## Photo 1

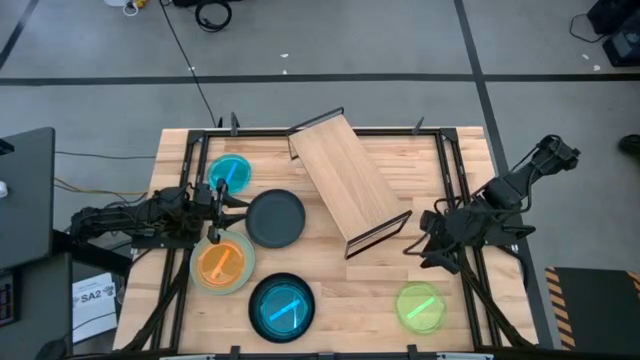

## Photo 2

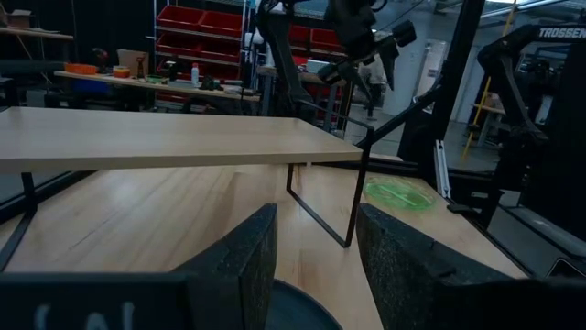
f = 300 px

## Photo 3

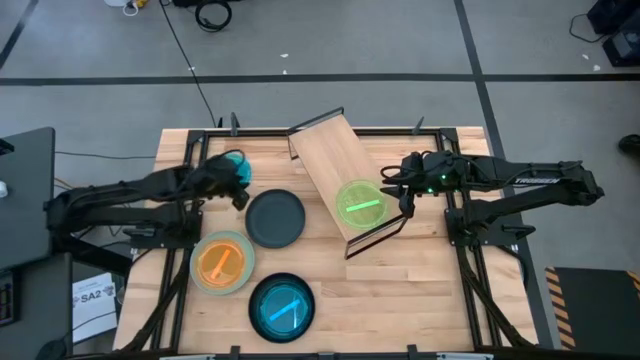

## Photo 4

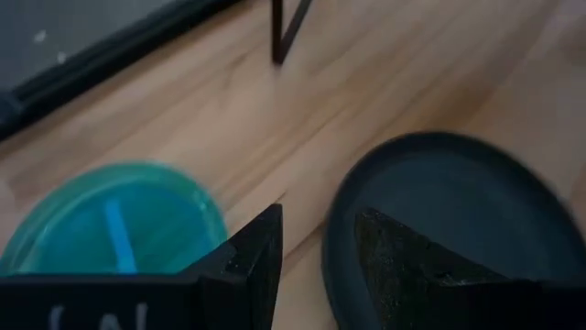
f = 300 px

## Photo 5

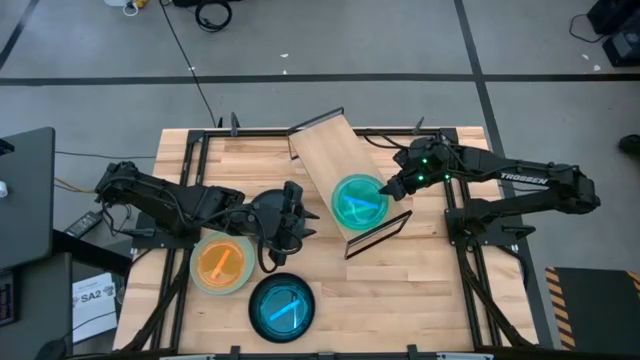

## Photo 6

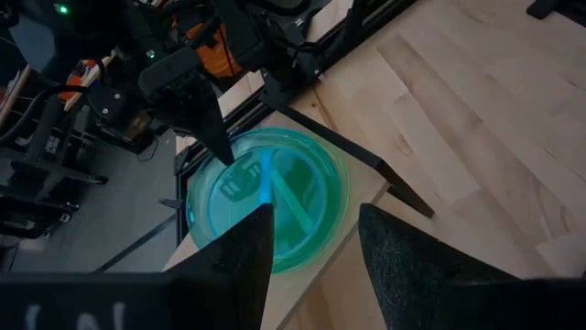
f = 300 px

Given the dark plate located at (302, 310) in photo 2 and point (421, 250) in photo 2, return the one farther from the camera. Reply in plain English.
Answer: From the camera's viewpoint, the farther of the dark plate located at (302, 310) in photo 2 and point (421, 250) in photo 2 is the dark plate located at (302, 310) in photo 2.
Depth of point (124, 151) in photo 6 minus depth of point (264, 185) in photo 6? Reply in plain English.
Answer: Point (124, 151) in photo 6 is farther from the camera than point (264, 185) in photo 6 by 3.166 m.
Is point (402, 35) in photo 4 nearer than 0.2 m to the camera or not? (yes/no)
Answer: no
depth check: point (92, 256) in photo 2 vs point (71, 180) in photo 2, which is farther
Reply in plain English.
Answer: Comparing point (92, 256) in photo 2 with point (71, 180) in photo 2, the object at greater depth is point (71, 180) in photo 2.
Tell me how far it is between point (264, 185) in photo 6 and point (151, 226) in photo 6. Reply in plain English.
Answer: Point (264, 185) in photo 6 and point (151, 226) in photo 6 sit about 2.540 m from each other.
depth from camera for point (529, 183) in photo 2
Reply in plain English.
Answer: The distance between the lens and point (529, 183) in photo 2 is 0.824 m.
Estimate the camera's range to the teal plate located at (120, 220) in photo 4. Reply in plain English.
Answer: The teal plate located at (120, 220) in photo 4 sits 0.228 m from the camera.
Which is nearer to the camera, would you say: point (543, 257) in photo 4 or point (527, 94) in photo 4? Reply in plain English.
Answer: Of point (543, 257) in photo 4 and point (527, 94) in photo 4, the lower depth value goes to point (543, 257) in photo 4.
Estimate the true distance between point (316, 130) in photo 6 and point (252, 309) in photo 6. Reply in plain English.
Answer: Point (316, 130) in photo 6 and point (252, 309) in photo 6 are 0.245 m apart.
